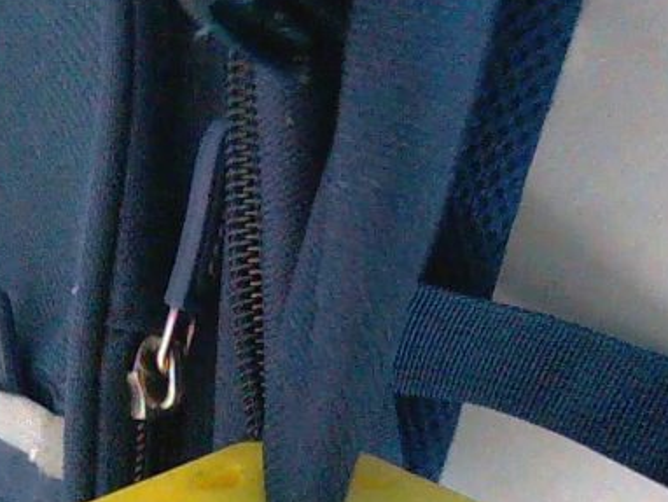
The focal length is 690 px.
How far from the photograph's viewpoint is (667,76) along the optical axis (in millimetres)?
127

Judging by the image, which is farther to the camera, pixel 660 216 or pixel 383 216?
pixel 660 216

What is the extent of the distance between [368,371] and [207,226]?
6.6cm

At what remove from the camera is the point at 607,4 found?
13.0cm

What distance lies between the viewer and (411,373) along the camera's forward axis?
0.404 feet

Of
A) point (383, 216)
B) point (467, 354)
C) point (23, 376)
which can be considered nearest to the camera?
point (383, 216)

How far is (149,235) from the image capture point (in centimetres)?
13.5

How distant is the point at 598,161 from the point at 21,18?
0.129 m

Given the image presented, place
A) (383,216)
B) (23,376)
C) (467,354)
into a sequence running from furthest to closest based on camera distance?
(23,376) > (467,354) > (383,216)

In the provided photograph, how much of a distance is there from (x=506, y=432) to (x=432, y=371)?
53 mm

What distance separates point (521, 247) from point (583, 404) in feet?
0.128

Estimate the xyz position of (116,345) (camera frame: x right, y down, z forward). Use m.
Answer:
(-0.045, 0.019, 0.139)

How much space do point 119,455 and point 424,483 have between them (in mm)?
86

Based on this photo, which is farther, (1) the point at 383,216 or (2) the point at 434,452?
(2) the point at 434,452

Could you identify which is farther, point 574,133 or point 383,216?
point 574,133

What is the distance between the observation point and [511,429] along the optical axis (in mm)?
166

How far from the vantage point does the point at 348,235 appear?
0.212 feet

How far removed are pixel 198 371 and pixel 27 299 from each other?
2.56 inches

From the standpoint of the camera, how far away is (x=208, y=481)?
78 mm

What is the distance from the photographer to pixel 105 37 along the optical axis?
0.426 ft

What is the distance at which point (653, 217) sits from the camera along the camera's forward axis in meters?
0.135

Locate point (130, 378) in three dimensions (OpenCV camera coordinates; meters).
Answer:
(-0.042, 0.026, 0.139)

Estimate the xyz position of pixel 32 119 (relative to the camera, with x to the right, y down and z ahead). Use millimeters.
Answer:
(-72, -31, 158)
